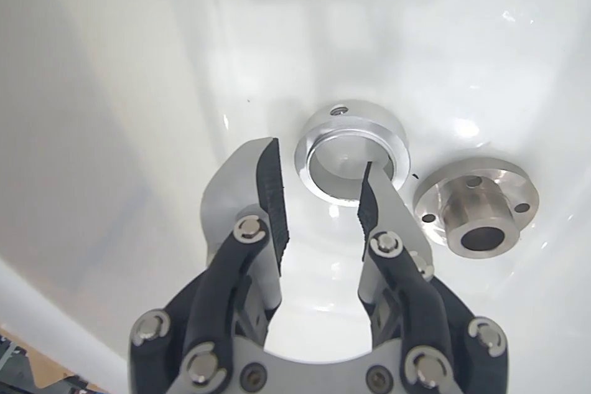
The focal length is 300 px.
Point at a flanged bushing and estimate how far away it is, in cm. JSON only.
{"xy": [473, 206], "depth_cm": 12.7}
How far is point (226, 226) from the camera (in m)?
0.095
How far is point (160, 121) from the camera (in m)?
0.145
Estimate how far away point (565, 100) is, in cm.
11.1
